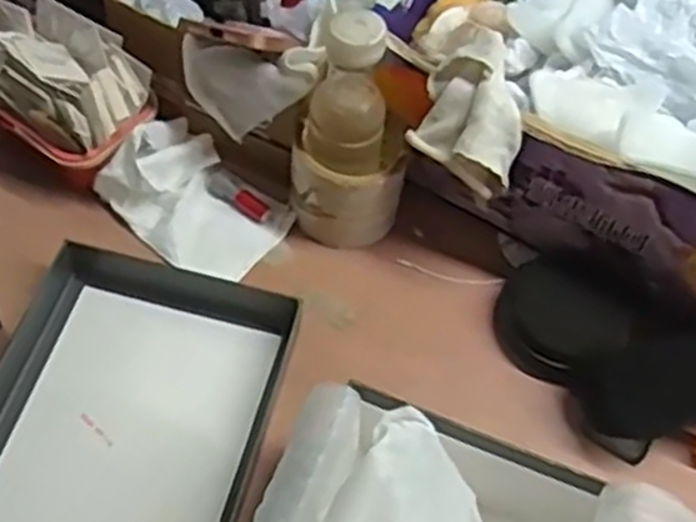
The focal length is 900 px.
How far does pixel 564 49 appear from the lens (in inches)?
25.81

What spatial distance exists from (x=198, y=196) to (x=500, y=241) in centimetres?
24.6

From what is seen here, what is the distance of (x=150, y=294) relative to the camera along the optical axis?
2.179 ft

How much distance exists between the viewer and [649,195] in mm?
599

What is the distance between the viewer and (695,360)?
0.615m

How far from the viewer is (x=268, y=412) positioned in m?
0.621

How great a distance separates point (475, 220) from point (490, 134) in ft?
0.476

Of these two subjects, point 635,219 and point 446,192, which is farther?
point 446,192

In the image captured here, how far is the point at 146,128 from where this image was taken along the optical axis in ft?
2.286

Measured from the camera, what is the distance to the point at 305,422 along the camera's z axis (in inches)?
20.76

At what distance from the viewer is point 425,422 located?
49.1 centimetres

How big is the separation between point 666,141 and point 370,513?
1.072ft

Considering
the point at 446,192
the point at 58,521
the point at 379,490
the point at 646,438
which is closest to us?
the point at 379,490

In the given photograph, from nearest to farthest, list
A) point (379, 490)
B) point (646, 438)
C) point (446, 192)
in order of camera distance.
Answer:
point (379, 490)
point (646, 438)
point (446, 192)

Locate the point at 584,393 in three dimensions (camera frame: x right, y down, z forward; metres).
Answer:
(0.161, 0.090, 0.621)

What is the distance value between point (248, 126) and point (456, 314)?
0.213 m

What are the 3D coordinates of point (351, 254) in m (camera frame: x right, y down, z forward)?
(0.003, -0.006, 0.699)

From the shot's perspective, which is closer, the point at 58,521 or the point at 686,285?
the point at 58,521

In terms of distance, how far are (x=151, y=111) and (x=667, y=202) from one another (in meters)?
0.390

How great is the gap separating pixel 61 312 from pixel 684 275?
0.446 metres

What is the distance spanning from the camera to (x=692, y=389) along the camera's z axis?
62.0cm

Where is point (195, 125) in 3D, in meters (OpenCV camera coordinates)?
(-0.127, -0.113, 0.740)

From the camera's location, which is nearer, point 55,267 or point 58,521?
point 58,521
